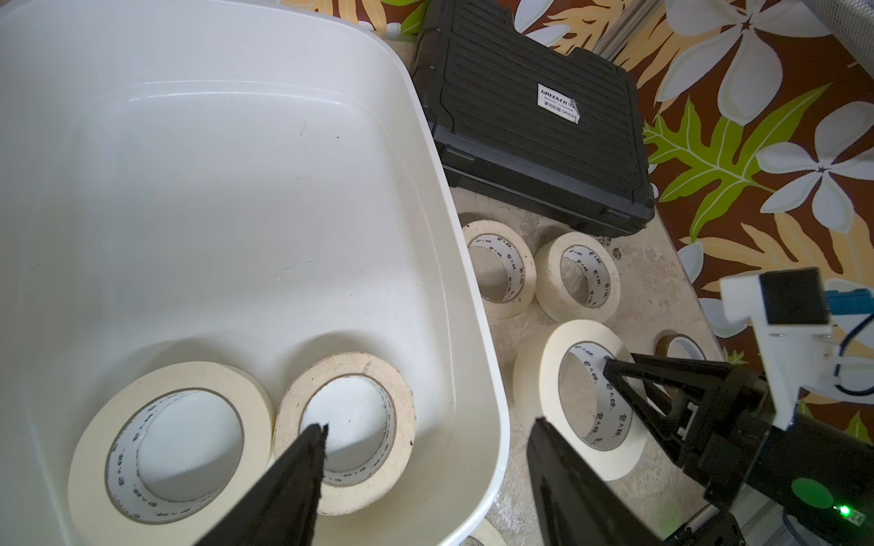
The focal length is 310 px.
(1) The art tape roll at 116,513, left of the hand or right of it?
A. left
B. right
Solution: A
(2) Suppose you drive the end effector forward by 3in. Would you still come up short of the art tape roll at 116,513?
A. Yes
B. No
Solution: B
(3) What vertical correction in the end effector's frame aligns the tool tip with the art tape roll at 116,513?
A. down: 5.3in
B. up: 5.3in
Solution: A
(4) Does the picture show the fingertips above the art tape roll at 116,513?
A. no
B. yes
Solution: B
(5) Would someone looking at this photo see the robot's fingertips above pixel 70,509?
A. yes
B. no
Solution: A
